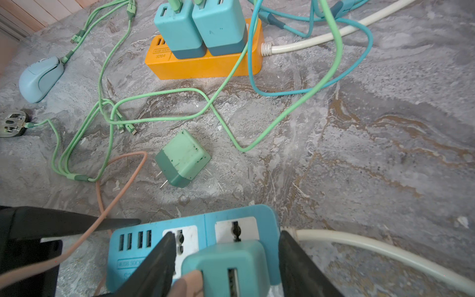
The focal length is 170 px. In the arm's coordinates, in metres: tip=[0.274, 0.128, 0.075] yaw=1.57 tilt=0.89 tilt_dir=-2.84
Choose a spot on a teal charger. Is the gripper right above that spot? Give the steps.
Teal charger: at (225, 265)
Where the gripper would land: (229, 240)
Offset right in the image: about 0.001 m
Offset up in the image: about -0.009 m
Image right, in the arm's axes = (cos(yaw), sin(yaw)) = (cos(1.57), sin(1.57)) = (0.001, 1.000)
Image up, in the arm's axes = (-sin(yaw), cos(yaw)) = (-1.000, 0.001)
Move = offset right * image right + offset up * image up = 0.001 * (0.001, 1.000) + (-0.009) * (-1.000, 0.001) = (0.009, 0.001) m
New position = tip + move = (0.274, 0.128) + (0.009, 0.001) = (0.283, 0.129) m
Distance to move = sqrt(0.009^2 + 0.001^2) = 0.009 m
Lined up (within 0.02 m)? 0.009 < 0.02, so yes
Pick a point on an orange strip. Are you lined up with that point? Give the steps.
Orange strip: at (205, 64)
Where the gripper would land: (229, 240)
Offset right in the image: about -0.045 m
Offset up in the image: about 0.174 m
Image right, in the arm's axes = (cos(yaw), sin(yaw)) = (cos(1.57), sin(1.57)) = (0.001, 1.000)
Image up, in the arm's axes = (-sin(yaw), cos(yaw)) = (-1.000, 0.001)
Move = offset right * image right + offset up * image up = -0.045 * (0.001, 1.000) + 0.174 * (-1.000, 0.001) = (-0.174, -0.045) m
New position = tip + move = (0.274, 0.128) + (-0.174, -0.045) = (0.100, 0.083) m
Distance to move = sqrt((-0.174)^2 + (-0.045)^2) = 0.180 m
Lined up (within 0.02 m)? 0.180 >= 0.02, so no
